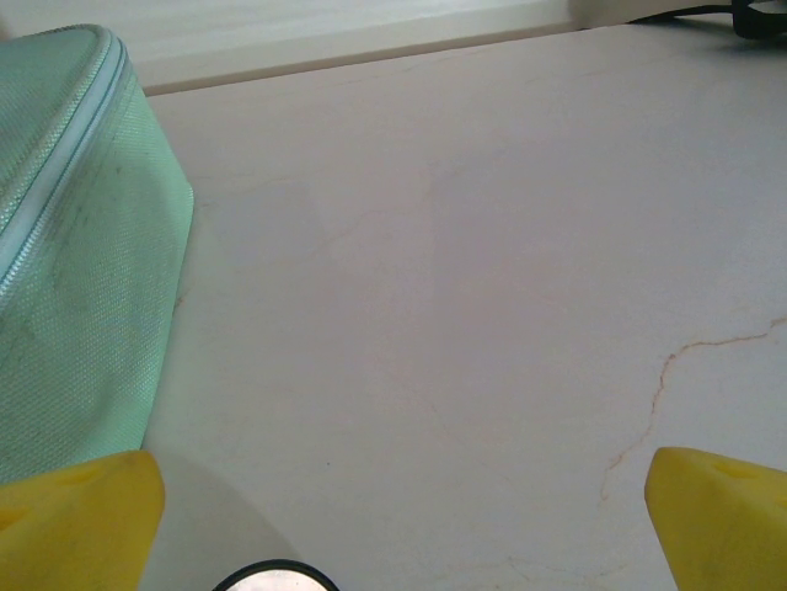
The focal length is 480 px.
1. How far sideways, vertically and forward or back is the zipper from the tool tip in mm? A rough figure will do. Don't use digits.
Left by one hundred four millimetres / up by twenty-nine millimetres / forward by fifty-five millimetres.
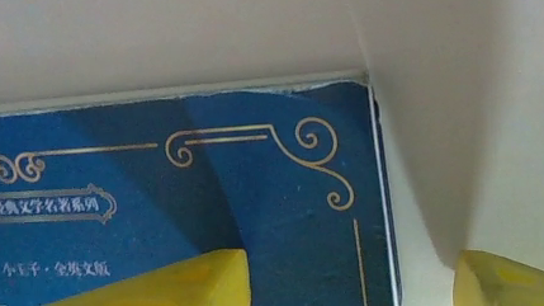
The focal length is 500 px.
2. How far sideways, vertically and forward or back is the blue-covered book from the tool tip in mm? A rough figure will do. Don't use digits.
Left by fifty-two millimetres / up by thirteen millimetres / forward by six millimetres.
